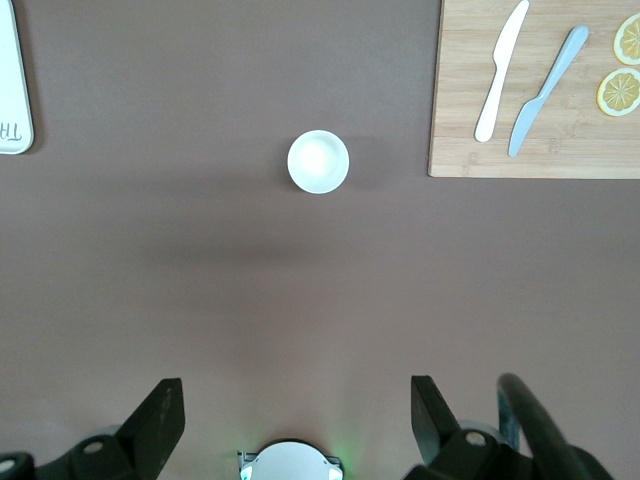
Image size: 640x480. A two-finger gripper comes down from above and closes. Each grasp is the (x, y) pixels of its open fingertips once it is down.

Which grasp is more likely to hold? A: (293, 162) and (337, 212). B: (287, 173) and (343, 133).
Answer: B

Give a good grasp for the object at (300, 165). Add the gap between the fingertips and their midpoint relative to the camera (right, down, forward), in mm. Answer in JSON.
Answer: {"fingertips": [[286, 149], [351, 171]], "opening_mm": 90, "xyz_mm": [-4, -107, 511]}

